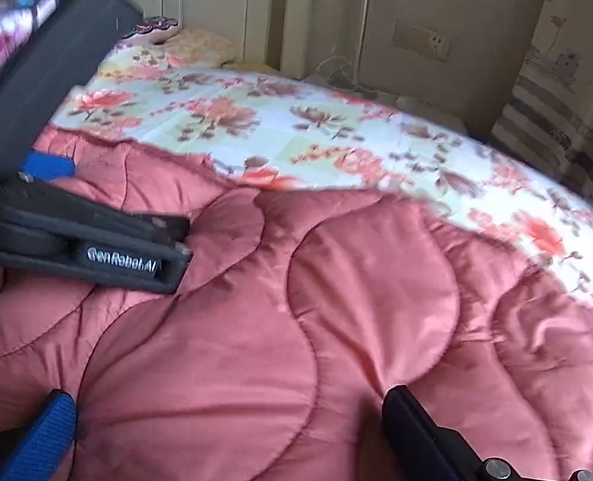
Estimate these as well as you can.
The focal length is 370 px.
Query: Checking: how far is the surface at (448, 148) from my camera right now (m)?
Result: 0.426 metres
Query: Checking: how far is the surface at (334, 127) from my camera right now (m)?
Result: 0.400 metres
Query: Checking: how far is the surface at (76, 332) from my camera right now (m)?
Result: 0.110 metres
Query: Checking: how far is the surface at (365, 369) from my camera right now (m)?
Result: 0.122 metres
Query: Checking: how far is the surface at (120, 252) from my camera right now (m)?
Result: 0.122 metres
